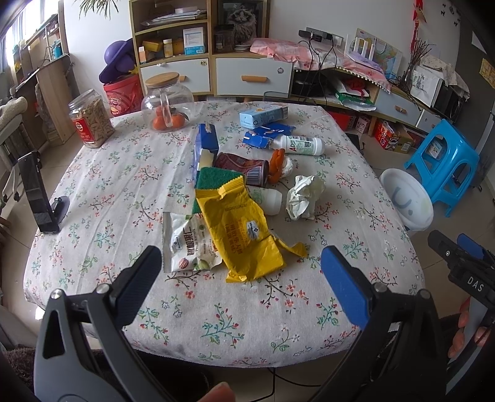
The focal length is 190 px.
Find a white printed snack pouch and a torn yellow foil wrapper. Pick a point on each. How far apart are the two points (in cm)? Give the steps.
White printed snack pouch: pixel (189, 249), depth ~ 22.4 cm
Torn yellow foil wrapper: pixel (236, 221), depth ~ 21.1 cm
Offset in the image plane ~ 7.0 cm
Depth offset = 22.4 - 21.1 = 1.3 cm
Distance = sqrt(offset in the image plane**2 + depth offset**2) = sqrt(7.0**2 + 1.3**2) = 7.1 cm
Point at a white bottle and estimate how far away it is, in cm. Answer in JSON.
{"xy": [294, 144], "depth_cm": 35.1}
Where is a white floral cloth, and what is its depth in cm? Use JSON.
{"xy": [286, 317], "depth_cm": 18.3}
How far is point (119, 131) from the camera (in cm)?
43.3
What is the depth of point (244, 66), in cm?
74.3
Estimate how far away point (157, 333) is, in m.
0.16
